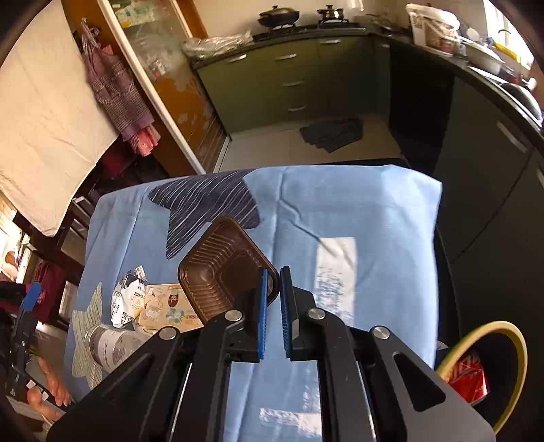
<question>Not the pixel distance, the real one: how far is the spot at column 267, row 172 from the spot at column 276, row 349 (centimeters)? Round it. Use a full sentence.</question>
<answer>The Euclidean distance from the spot at column 267, row 172 to the spot at column 276, row 349 measures 20 cm.</answer>
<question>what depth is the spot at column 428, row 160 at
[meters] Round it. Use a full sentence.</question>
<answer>The distance between the lens and the spot at column 428, row 160 is 0.75 m.</answer>
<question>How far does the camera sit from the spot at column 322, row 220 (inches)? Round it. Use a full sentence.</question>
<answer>The range from the camera to the spot at column 322, row 220 is 8 in.</answer>
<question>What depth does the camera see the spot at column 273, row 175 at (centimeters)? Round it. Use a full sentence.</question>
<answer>The spot at column 273, row 175 has a depth from the camera of 26 cm.</answer>
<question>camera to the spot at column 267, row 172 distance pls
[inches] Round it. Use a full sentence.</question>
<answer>The distance from the camera to the spot at column 267, row 172 is 10 in.</answer>
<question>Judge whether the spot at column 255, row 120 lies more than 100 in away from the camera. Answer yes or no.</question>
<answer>No</answer>
